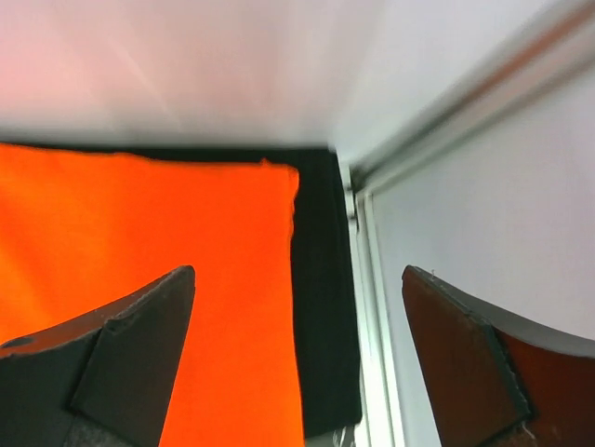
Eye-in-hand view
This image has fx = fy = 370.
Operator: Relative to the gripper, is the orange cloth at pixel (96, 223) on the left?
Robot: Yes
Operator: please estimate depth for the orange cloth
Tell me briefly.
Robot: It's 24 cm away.
